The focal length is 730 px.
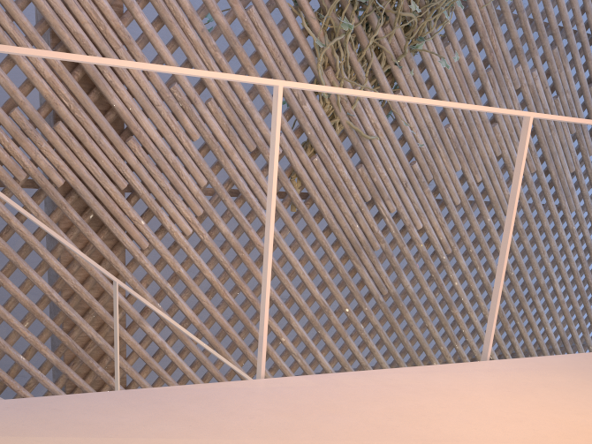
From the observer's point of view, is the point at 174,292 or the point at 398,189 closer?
the point at 174,292

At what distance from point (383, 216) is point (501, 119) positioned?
78 centimetres

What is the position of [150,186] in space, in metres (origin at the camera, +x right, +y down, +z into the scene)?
(-0.50, -0.11, 2.66)

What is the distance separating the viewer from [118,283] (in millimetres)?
1968

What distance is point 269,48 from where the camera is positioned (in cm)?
293

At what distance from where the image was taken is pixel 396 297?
344 centimetres

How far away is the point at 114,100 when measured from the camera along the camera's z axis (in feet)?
8.42

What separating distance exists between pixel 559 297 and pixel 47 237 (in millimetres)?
2836

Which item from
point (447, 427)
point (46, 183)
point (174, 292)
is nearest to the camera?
point (447, 427)

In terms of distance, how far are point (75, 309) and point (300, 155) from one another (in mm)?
1055

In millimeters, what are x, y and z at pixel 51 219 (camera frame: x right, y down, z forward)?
(-808, -13, 2504)

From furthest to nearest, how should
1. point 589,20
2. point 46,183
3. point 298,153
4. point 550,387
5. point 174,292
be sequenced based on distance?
point 589,20 > point 298,153 > point 174,292 > point 46,183 > point 550,387

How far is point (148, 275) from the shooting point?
273cm

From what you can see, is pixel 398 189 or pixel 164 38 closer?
pixel 398 189

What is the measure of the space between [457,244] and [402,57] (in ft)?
3.06

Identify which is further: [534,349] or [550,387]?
[534,349]

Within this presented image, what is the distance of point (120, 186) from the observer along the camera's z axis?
2.59 meters

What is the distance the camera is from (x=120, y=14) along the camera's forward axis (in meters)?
2.67

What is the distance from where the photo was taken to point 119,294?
2.60 metres

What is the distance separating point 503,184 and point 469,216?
0.25m

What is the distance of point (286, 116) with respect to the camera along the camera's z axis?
3.07 metres

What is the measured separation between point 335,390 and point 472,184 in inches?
100

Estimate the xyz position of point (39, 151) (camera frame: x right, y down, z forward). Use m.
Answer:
(-0.82, -0.22, 2.48)
